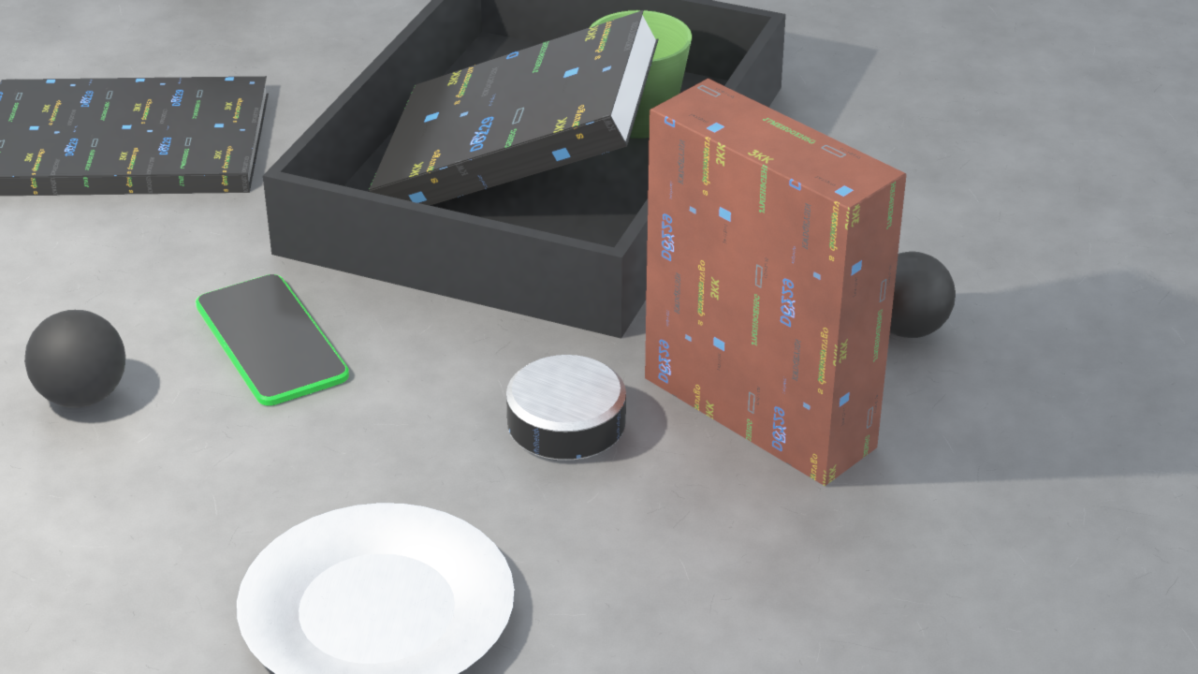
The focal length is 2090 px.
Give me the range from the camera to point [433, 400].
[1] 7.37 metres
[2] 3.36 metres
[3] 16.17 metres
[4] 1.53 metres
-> [4]
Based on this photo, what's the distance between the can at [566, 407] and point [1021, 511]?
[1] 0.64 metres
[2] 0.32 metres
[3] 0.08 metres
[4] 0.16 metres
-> [2]
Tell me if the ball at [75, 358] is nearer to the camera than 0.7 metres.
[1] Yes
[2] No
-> [2]
